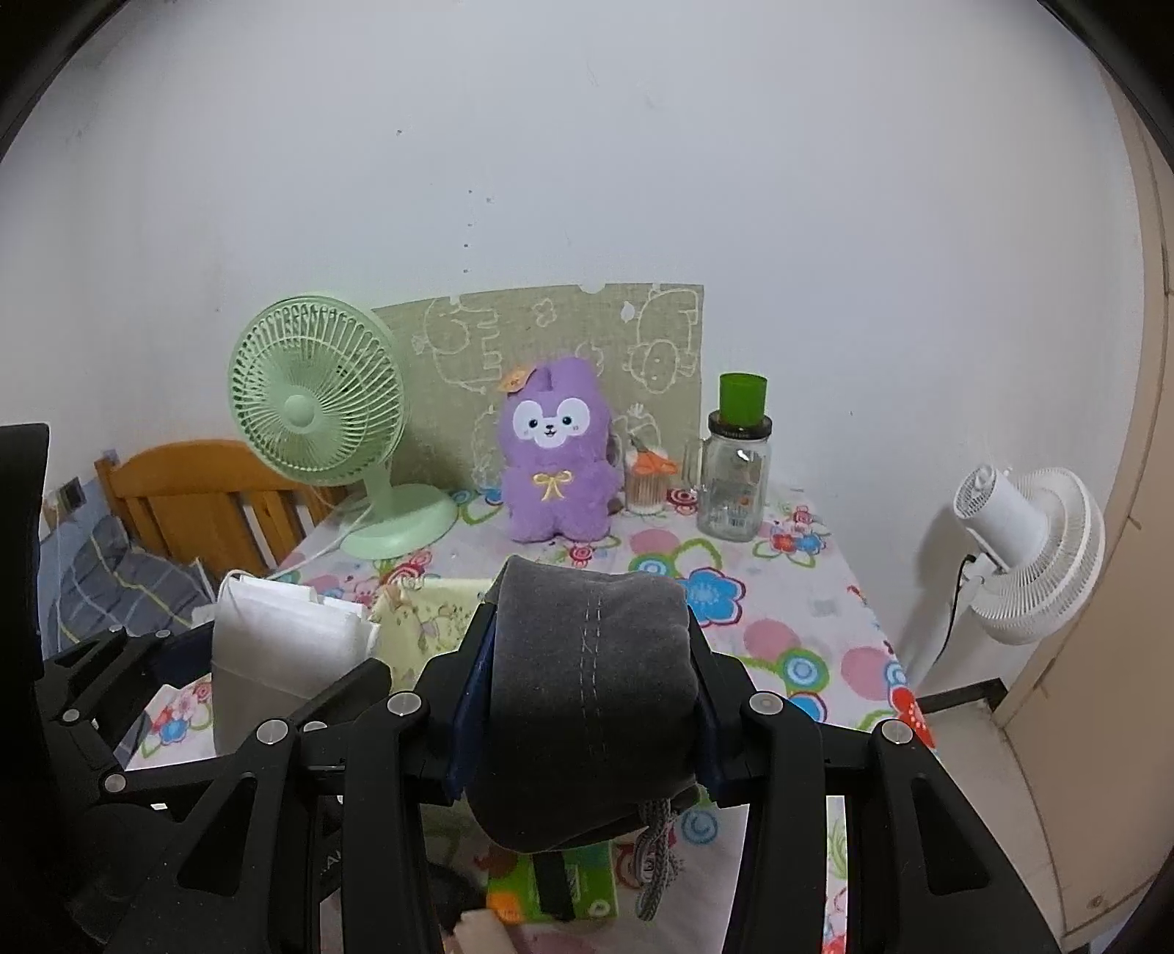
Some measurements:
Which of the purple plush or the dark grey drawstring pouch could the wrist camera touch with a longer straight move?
The purple plush

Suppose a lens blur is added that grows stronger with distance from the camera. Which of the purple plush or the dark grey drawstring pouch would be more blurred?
The purple plush

